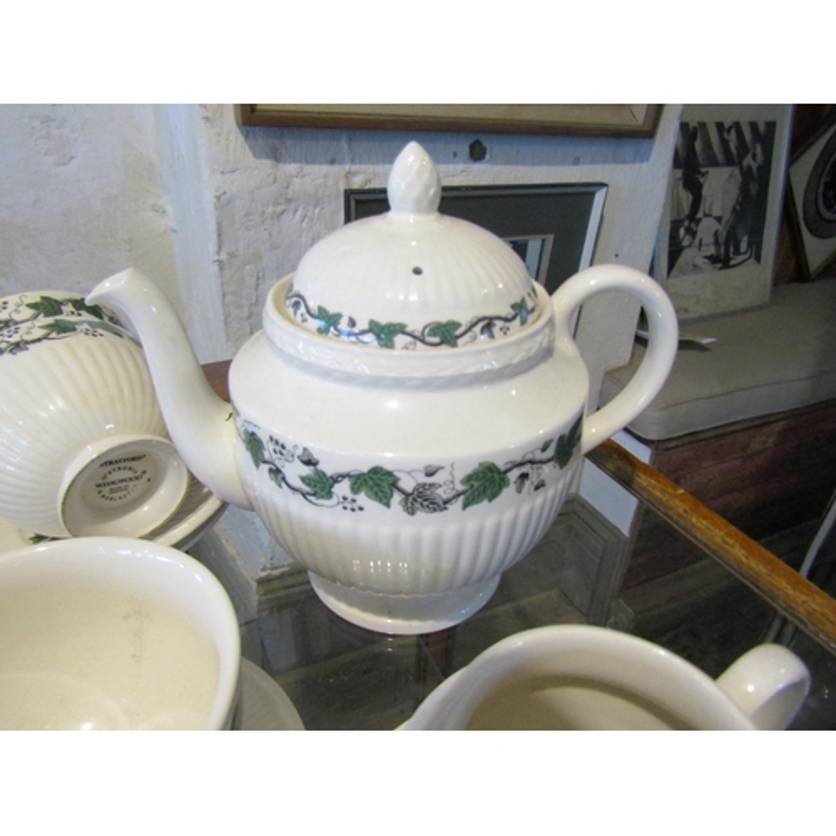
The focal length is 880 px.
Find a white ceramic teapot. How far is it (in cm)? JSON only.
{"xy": [398, 403], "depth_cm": 35.7}
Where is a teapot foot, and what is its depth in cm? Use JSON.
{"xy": [403, 606], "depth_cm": 43.3}
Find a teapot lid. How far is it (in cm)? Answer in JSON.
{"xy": [412, 273], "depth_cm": 36.6}
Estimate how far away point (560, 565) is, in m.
0.544
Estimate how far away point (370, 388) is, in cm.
36.0
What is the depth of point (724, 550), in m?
0.470
